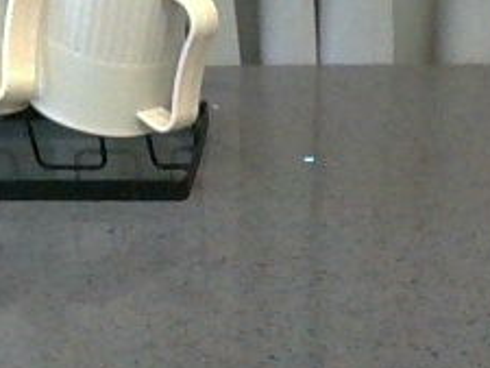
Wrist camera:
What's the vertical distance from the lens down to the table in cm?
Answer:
It's 22.9cm up.
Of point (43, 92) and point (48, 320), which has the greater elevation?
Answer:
Point (43, 92) is higher.
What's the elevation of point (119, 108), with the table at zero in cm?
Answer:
Its height is 6.6cm.
